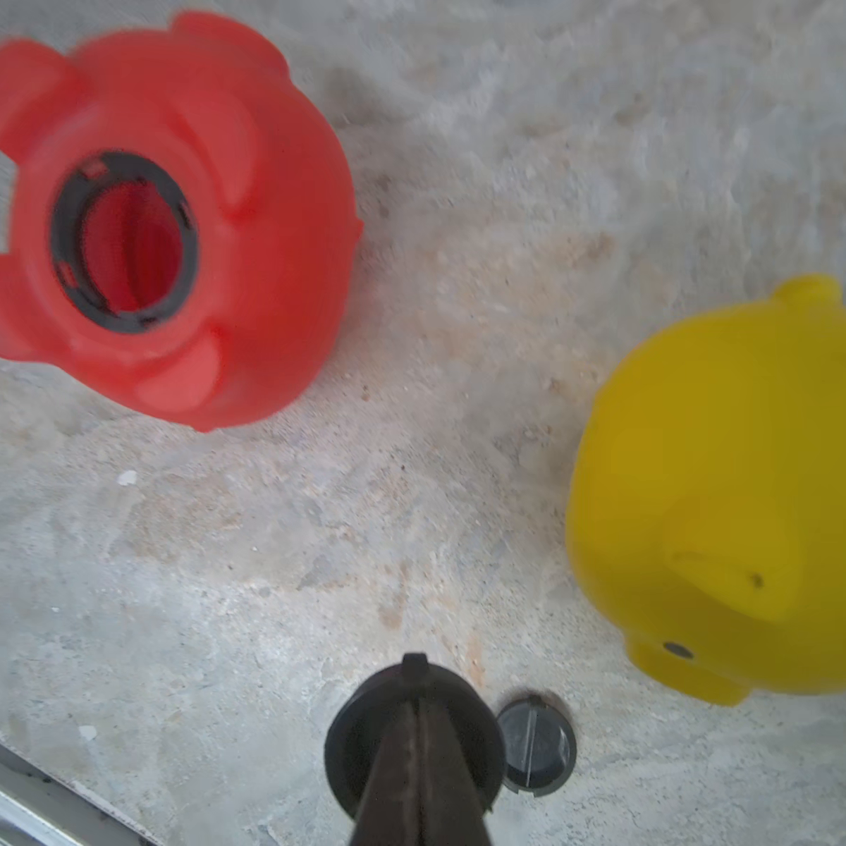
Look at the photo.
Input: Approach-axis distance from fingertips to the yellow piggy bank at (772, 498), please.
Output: About 3.4 cm.
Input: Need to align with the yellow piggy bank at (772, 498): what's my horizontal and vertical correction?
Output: The offset is 8.4 cm to the right and 2.8 cm up.
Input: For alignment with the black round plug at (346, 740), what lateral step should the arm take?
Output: Something like 1.4 cm to the left.
